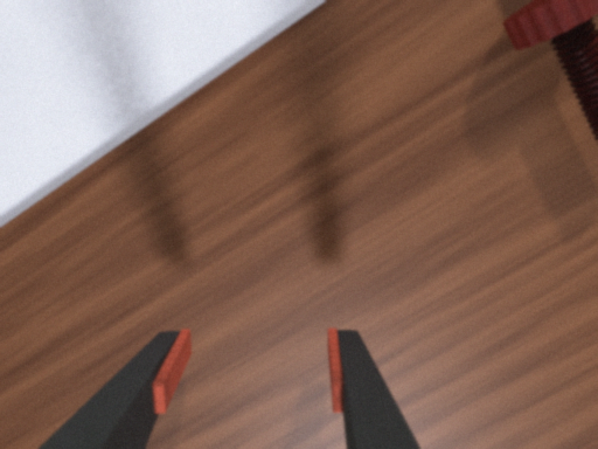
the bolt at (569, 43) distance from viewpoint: 3.8 in
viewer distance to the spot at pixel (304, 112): 4.4 in
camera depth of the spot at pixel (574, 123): 4.4 in
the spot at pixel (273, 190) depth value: 4.6 in
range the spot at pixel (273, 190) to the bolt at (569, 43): 2.5 in
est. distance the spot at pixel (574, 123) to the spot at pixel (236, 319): 3.3 in
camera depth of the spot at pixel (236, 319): 4.9 in
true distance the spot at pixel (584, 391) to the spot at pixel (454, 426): 1.2 in
